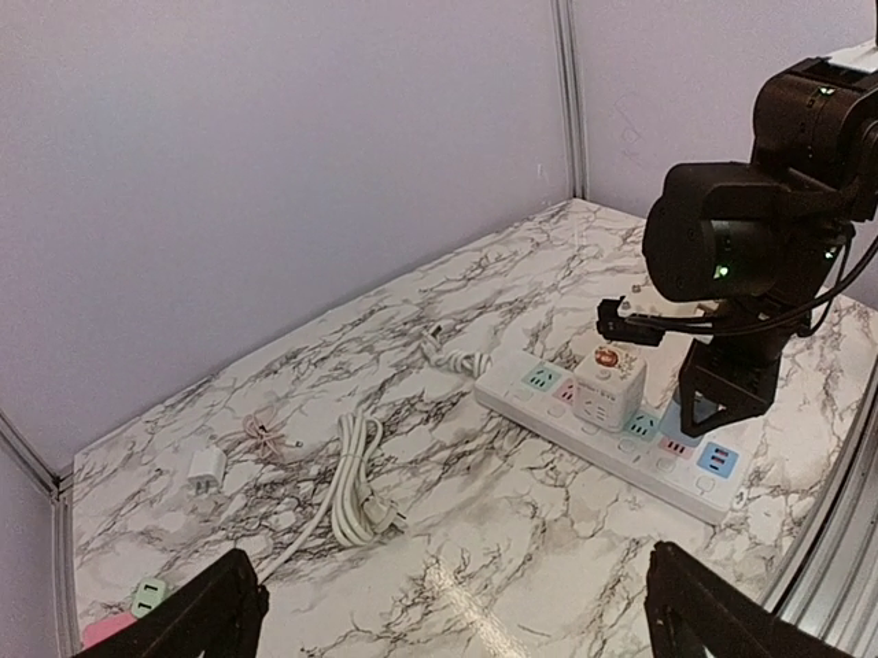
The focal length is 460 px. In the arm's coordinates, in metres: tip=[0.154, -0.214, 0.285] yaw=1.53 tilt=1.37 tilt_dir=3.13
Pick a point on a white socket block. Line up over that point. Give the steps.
White socket block: at (611, 373)
Spot straight below the gripper: below the image
Gap right in the image: about 0.121 m
Gap up in the image: about 0.264 m
Image right, in the arm's axes = (cos(yaw), sin(yaw)) = (cos(1.53), sin(1.53)) = (0.041, 0.999)
Image up, in the arm's axes = (-sin(yaw), cos(yaw)) = (-0.999, 0.041)
Move = gap right * image right + gap up * image up = 0.121 * (0.041, 0.999) + 0.264 * (-0.999, 0.041) = (-0.259, 0.132) m
Goal = tip + move = (0.154, -0.214) + (-0.259, 0.132) = (-0.105, -0.082) m
Length of the move = sqrt((-0.259)^2 + 0.132^2) = 0.291 m
Lined up already (within 0.02 m)? 0.291 >= 0.02, so no
